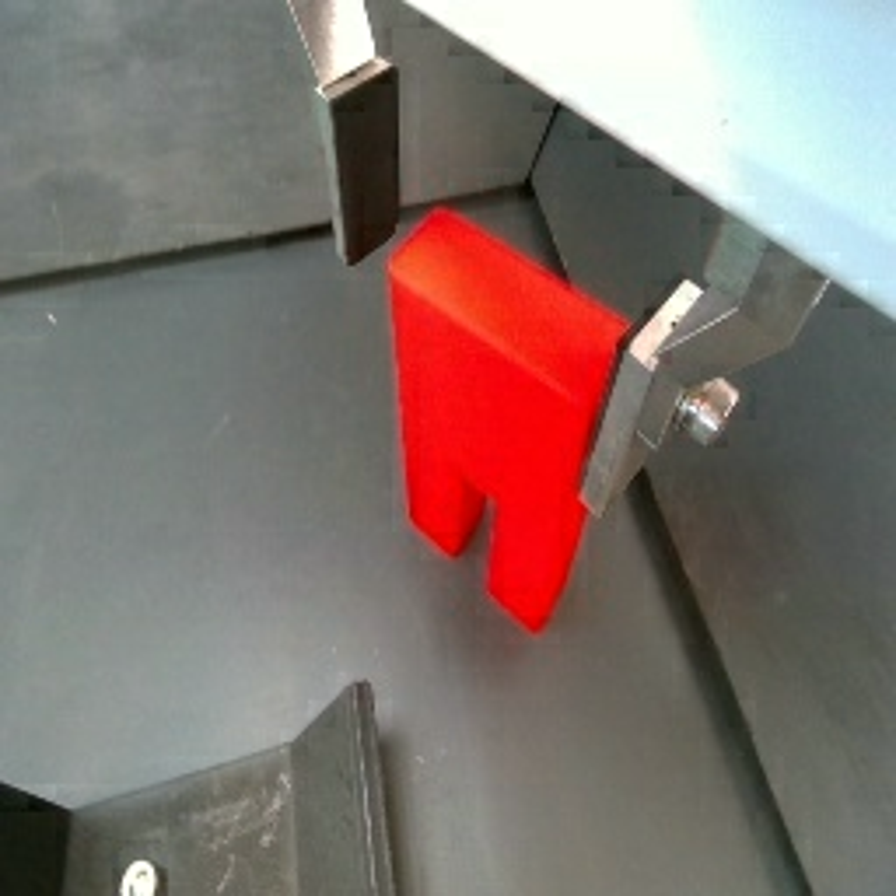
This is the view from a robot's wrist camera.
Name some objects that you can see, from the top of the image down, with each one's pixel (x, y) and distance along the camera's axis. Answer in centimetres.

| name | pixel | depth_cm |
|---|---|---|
| gray metal bracket | [358, 92] | 14.2 |
| gray metal bracket | [673, 372] | 10.8 |

